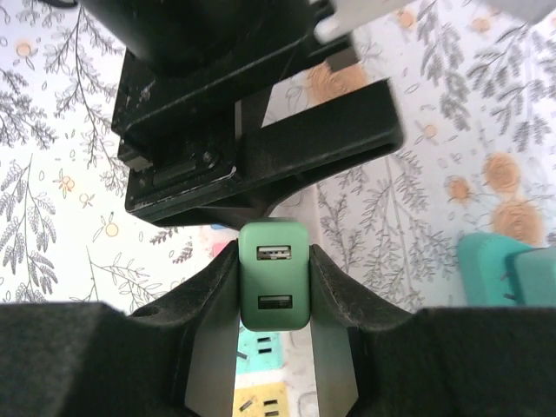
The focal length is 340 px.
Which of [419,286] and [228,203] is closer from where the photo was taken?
[228,203]

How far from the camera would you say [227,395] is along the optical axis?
8.8 cm

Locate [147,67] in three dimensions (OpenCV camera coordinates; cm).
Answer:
(-4.7, -5.0, 12.1)

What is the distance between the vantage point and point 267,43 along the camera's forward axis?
0.316 feet

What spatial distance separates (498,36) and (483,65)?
0.030 metres

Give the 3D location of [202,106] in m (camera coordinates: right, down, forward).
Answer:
(-0.025, -0.032, 0.109)

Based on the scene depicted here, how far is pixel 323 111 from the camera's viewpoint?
10.6 cm

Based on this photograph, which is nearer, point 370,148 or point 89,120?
point 370,148

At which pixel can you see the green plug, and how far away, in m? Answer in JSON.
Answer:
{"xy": [274, 295], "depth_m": 0.123}

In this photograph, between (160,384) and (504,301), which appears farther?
(504,301)

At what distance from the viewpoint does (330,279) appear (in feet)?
0.329

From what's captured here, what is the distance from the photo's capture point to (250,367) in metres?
0.196

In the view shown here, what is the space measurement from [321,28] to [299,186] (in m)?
0.057

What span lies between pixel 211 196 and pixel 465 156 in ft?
0.717

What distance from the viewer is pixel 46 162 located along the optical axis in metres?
0.224

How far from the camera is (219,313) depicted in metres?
0.076

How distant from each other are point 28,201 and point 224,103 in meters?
0.186

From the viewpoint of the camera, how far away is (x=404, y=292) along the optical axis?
9.50 inches
